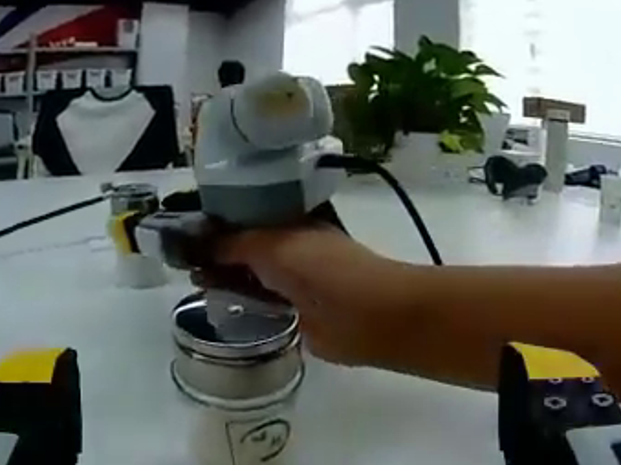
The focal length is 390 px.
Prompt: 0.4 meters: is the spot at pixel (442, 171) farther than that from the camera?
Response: yes

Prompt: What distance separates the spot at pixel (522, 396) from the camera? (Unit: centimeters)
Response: around 8.0 centimeters

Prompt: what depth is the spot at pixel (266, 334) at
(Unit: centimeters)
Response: around 11.4 centimeters

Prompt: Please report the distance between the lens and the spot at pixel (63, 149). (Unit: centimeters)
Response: around 95.0 centimeters

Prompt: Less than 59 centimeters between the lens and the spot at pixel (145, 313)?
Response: yes

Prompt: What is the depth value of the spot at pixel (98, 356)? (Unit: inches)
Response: around 8.6 inches

